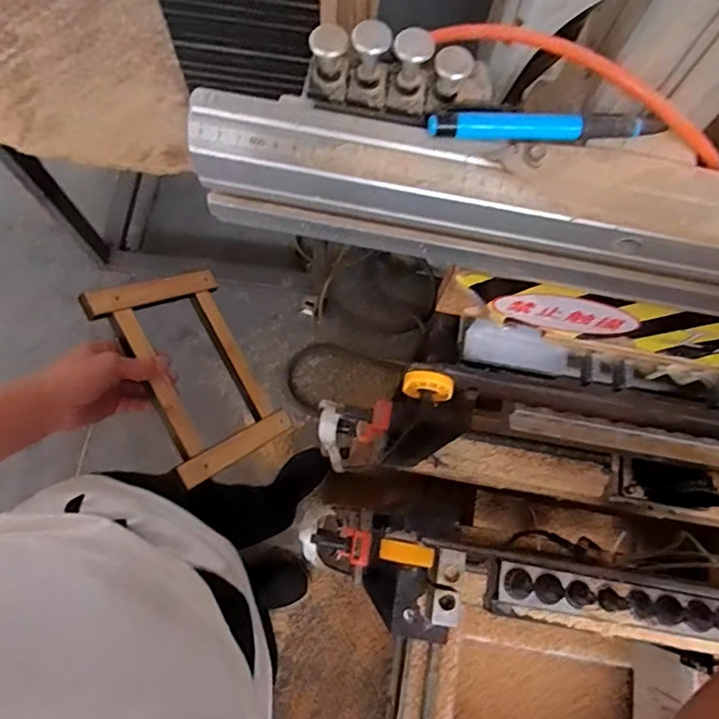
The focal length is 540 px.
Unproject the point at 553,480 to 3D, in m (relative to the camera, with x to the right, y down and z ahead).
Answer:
(0.357, 0.222, 0.988)

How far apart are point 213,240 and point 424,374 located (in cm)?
136.1

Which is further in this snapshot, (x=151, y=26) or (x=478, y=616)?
(x=478, y=616)

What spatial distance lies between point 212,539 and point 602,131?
0.487m

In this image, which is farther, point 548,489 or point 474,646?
point 474,646

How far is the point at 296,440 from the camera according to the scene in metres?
1.516

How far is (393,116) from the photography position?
0.938ft

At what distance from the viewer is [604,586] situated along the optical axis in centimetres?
58.4

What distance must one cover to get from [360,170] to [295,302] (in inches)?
53.14

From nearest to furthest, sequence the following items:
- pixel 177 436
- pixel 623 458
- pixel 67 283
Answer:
pixel 177 436 → pixel 623 458 → pixel 67 283

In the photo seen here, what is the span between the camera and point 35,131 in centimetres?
96.5

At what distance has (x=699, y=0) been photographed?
0.743 ft

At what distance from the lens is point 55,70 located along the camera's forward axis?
101.6 centimetres

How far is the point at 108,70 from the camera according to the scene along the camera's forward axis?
101.8 cm

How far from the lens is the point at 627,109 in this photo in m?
0.288

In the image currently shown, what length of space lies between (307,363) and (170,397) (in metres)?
1.014

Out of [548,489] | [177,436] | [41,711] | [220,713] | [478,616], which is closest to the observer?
[41,711]

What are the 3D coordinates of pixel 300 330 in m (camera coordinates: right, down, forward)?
(-0.176, -0.089, 1.619)

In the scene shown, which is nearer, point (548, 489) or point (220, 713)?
point (220, 713)

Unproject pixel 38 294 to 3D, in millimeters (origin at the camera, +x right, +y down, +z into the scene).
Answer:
(-1003, -202, 1679)

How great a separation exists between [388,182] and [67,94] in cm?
98.7

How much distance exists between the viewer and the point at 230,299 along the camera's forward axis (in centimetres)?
158.4

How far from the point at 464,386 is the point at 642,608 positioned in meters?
0.308
